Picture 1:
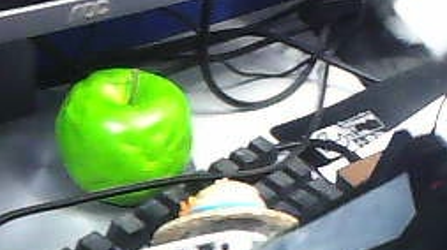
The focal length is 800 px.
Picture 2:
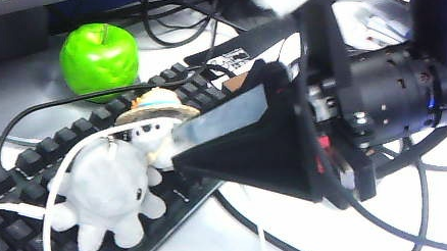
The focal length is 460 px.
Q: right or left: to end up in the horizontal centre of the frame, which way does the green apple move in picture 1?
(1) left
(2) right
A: 2
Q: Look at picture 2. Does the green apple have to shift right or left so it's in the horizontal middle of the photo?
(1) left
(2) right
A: 2
